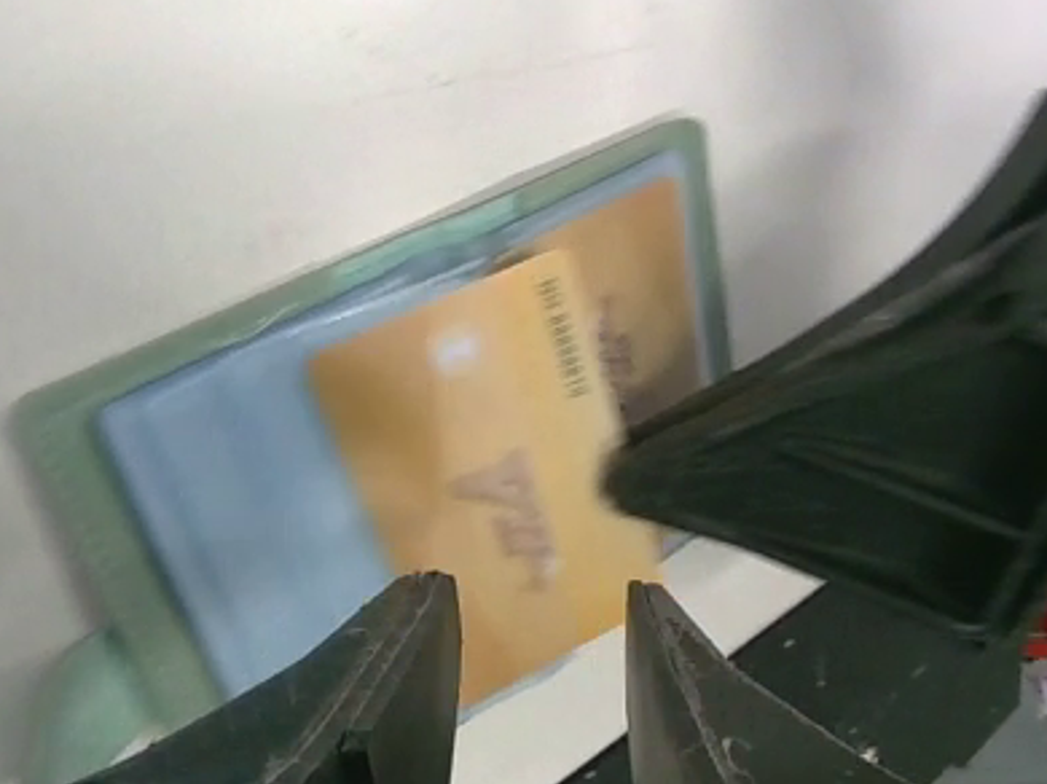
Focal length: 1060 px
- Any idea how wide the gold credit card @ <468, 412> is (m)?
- 0.055m
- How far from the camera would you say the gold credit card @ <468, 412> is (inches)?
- 8.0in
